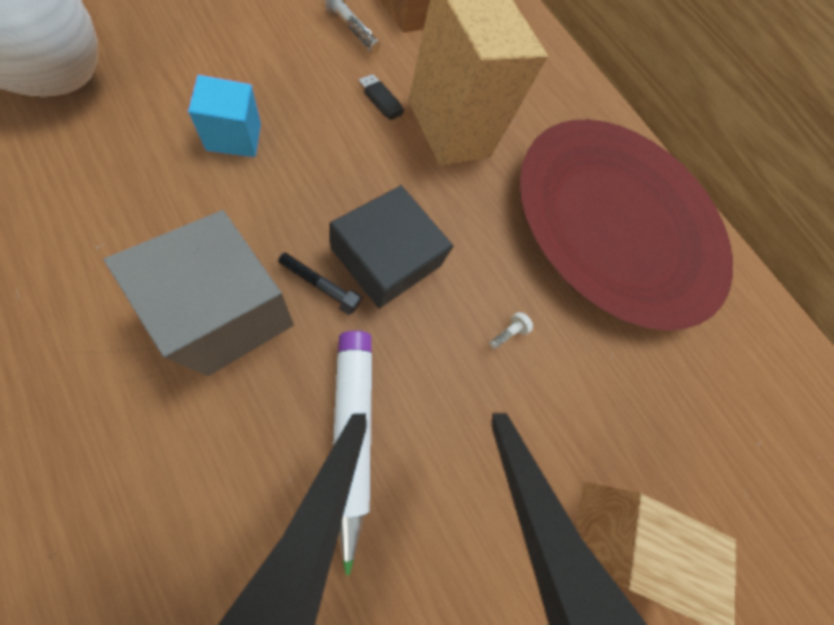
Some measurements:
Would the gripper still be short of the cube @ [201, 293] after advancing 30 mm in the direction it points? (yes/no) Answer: no
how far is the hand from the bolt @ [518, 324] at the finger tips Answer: 107 mm
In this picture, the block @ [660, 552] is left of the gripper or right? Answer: right
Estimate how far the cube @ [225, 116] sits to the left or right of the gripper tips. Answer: left by 116 mm
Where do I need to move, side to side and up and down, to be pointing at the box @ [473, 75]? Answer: right by 24 mm, up by 151 mm
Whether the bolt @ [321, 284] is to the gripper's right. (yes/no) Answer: no
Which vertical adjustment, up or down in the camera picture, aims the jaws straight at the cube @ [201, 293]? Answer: up
